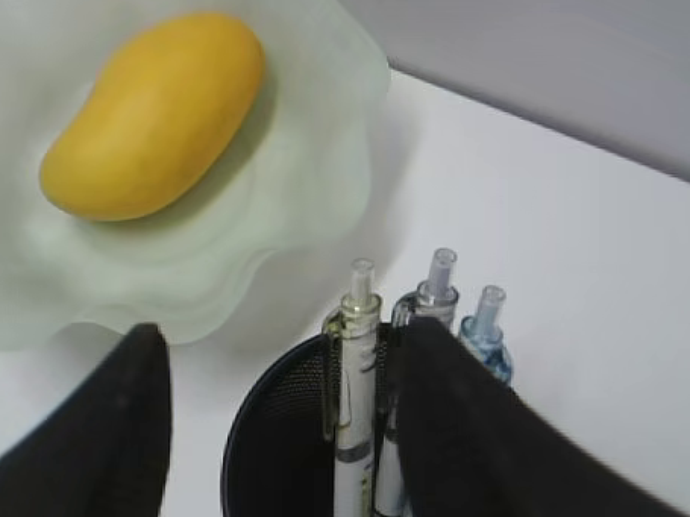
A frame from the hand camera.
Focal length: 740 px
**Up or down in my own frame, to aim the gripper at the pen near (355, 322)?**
down

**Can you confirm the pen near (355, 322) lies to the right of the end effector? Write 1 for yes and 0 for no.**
1

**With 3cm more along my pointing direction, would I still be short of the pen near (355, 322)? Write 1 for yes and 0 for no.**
1

